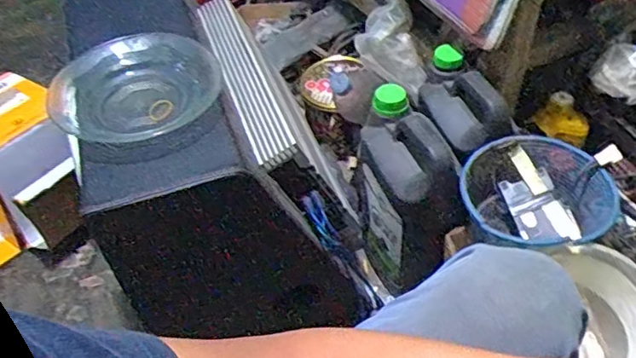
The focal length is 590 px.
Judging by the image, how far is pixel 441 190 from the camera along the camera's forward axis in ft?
2.678

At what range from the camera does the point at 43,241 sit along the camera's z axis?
3.554 ft

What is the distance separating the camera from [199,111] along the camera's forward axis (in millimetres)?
732

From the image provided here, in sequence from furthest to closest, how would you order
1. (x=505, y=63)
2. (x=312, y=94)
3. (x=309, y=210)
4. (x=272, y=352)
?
(x=312, y=94)
(x=505, y=63)
(x=309, y=210)
(x=272, y=352)

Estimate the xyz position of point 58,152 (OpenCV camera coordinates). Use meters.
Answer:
(-0.444, -0.046, 1.012)

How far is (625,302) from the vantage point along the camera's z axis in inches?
31.30

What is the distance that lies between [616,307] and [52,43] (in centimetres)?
119.9

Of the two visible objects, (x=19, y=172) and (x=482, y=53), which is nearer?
(x=482, y=53)

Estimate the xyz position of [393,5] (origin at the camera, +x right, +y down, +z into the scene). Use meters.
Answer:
(0.138, -0.318, 1.084)

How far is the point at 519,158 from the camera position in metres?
0.831

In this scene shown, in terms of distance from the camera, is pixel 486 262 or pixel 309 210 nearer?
pixel 486 262

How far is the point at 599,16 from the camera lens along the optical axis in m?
0.988

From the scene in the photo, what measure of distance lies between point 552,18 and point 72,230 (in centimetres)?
89.9

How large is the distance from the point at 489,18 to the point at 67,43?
3.059 ft

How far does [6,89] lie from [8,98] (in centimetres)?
1.8

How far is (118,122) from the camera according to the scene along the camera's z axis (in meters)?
0.753

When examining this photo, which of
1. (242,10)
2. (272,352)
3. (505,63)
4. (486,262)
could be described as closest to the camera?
(272,352)

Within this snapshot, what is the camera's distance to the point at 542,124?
3.281 feet

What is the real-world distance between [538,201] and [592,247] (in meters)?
0.103

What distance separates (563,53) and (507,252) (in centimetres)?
67.5

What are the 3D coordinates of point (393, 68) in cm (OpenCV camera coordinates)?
(14.0, -20.5, 110.1)

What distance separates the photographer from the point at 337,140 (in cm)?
120.4
